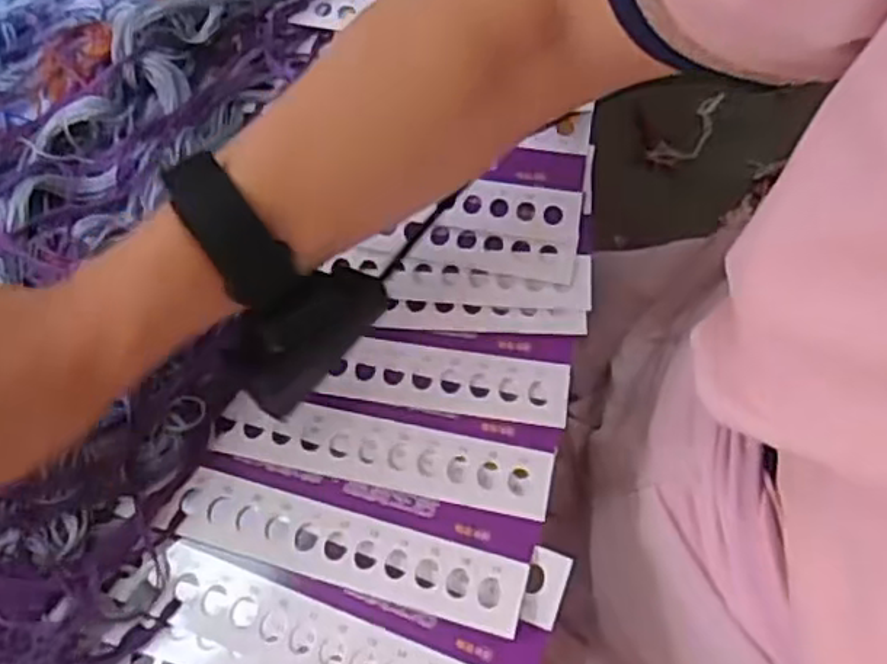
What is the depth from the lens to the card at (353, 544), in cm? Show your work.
Edge pixels: (180, 500), (523, 606)
Real span parallel to the image plane ≈ 15.3 cm
Apparent span = sqrt((523 - 180)^2 + (606 - 500)^2) = 359 px
Focal length ≈ 870 px
Depth = focal length * real span / apparent span = 870 * 15.3 / 359 = 37.1 cm
